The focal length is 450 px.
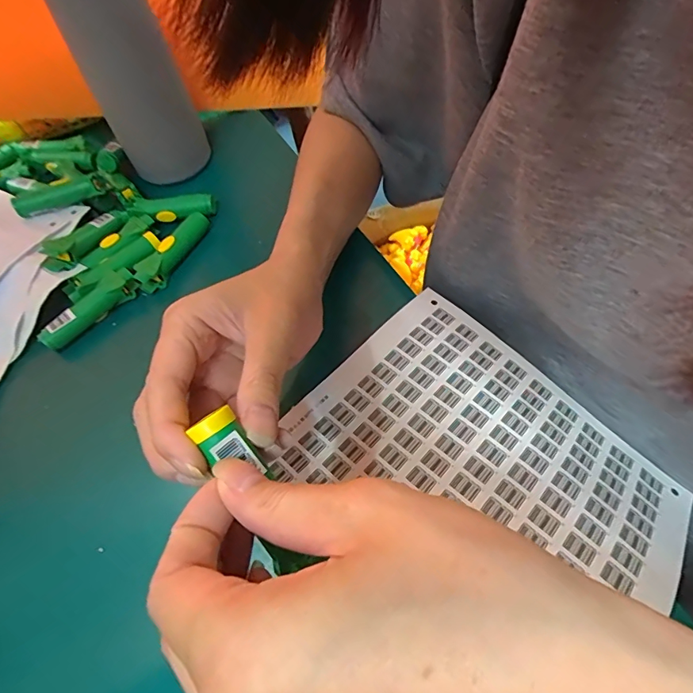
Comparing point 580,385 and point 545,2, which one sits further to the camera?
point 580,385

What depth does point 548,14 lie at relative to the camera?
0.550 ft

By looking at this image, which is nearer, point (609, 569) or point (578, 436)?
point (609, 569)

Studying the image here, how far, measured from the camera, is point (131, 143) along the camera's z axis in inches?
15.75

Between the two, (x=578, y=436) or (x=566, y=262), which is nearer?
(x=566, y=262)

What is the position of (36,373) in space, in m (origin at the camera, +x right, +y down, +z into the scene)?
(-0.230, 0.020, 0.332)

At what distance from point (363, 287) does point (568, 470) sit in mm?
193

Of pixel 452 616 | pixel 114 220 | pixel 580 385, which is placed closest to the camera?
pixel 452 616

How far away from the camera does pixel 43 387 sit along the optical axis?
329mm

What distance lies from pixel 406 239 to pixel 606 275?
74.3cm

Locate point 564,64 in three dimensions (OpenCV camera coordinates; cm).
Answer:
(8.6, -11.1, 17.5)

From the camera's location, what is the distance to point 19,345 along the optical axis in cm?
33.1

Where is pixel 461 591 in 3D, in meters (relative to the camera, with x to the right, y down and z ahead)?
(0.024, 0.050, 0.092)

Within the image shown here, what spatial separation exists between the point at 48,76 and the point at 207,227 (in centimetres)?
27.4

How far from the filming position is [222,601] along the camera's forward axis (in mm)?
104

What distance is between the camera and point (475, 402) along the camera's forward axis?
274 millimetres

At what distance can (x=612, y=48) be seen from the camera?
174 mm

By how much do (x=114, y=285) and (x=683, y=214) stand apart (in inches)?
13.87

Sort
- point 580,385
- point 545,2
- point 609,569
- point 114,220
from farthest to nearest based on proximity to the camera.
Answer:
point 114,220
point 580,385
point 609,569
point 545,2

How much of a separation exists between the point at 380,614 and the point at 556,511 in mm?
182

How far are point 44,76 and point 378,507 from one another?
0.568 meters

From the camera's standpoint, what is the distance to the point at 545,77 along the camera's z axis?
0.179 metres

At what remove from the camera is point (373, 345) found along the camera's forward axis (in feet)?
0.990
